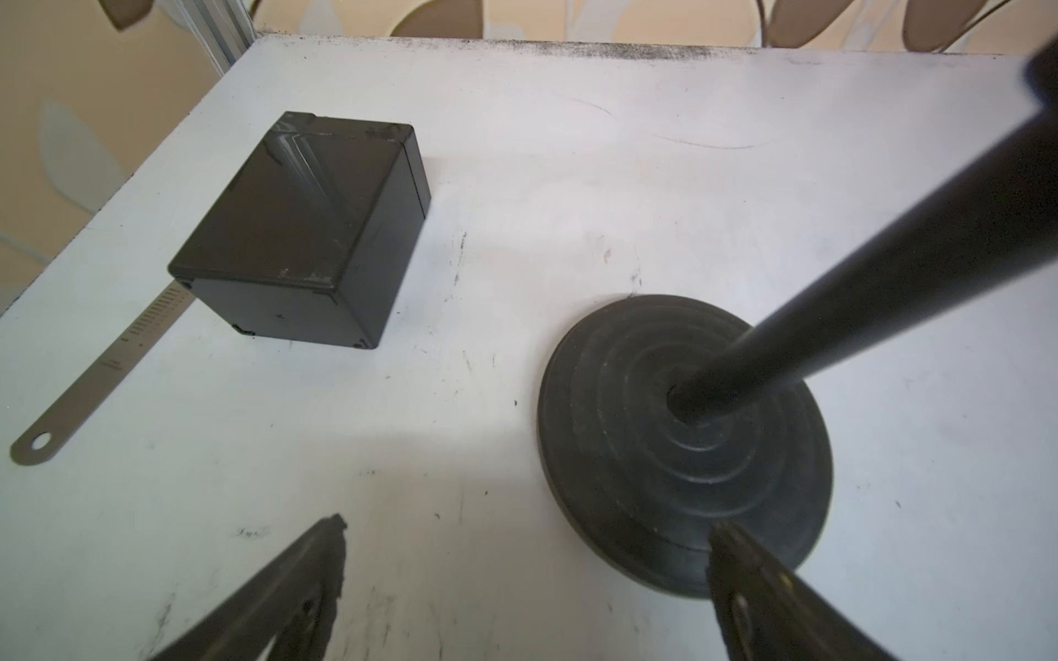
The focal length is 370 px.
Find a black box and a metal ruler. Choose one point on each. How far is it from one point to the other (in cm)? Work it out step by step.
Black box: pixel (302, 229), depth ≈ 15.4 cm
Metal ruler: pixel (98, 382), depth ≈ 16.6 cm
Gap across the image ≈ 11.7 cm
Depth gap = 16.6 − 15.4 = 1.2 cm
Distance = √(gap across the image² + depth gap²) = √(11.7² + 1.2²) = 11.8 cm
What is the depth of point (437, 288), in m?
0.191
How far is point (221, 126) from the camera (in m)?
0.279
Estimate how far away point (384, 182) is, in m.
0.166
